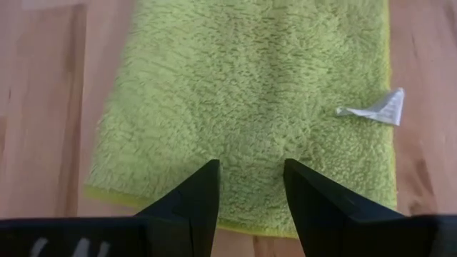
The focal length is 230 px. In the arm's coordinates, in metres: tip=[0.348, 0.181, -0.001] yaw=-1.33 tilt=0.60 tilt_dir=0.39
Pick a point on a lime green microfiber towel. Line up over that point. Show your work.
Lime green microfiber towel: pixel (241, 71)
Spot straight below the gripper: (252, 169)
Gap right in the image ≈ -0.004 m
Gap up in the image ≈ 0.050 m
Image right, in the arm's axes = (cos(yaw), sin(yaw)) = (cos(-1.33), sin(-1.33)) = (0.238, -0.971)
Image up, in the arm's axes = (-sin(yaw), cos(yaw)) = (0.971, 0.238)
Move = gap right × image right + gap up × image up = -0.004 × (0.238, -0.971) + 0.050 × (0.971, 0.238) = (0.048, 0.016) m
Target = tip + move = (0.348, 0.181) + (0.048, 0.016) = (0.396, 0.197) m
Distance to move = √(0.048² + 0.016²) = 0.051 m
Lined up before the move (within 0.02 m)? 0.051 ≥ 0.02, so no
